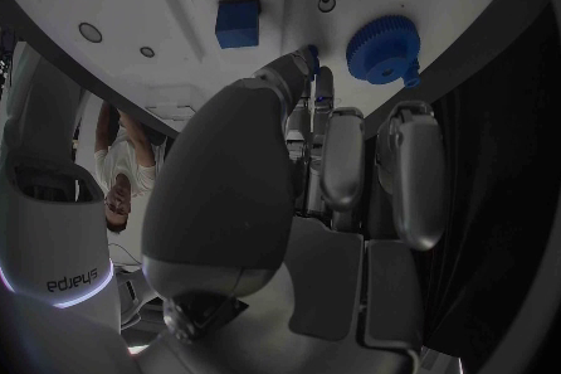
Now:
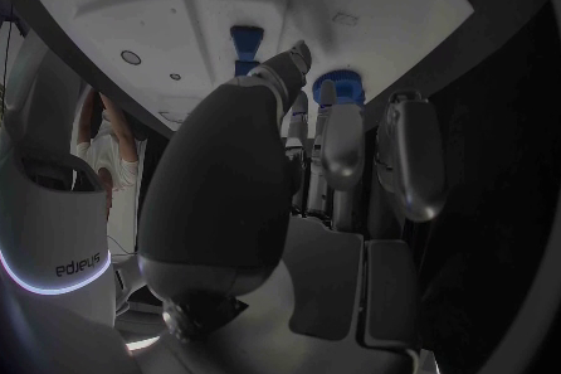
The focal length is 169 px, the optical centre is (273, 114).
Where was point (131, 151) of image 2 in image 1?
[148, 156]
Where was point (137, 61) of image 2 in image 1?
[98, 37]
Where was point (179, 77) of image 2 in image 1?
[152, 53]
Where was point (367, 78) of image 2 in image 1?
[425, 31]
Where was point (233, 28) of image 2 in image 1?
out of view
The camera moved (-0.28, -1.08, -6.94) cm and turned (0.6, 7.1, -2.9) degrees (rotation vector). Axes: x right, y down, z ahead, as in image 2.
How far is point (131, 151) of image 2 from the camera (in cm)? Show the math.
In image 1: (148, 156)
Lens distortion: too large to triangulate
Depth: about 86.9 cm
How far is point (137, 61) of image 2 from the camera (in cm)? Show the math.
In image 1: (98, 37)
Lens distortion: too large to triangulate
Depth: about 13.5 cm
